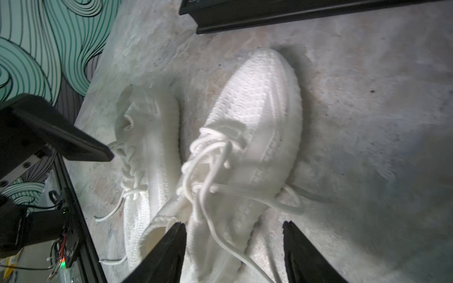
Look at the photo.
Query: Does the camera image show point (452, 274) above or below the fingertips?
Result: Below.
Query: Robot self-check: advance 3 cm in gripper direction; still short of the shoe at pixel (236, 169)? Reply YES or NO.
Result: YES.
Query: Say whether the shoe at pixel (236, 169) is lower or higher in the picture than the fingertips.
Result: Higher.
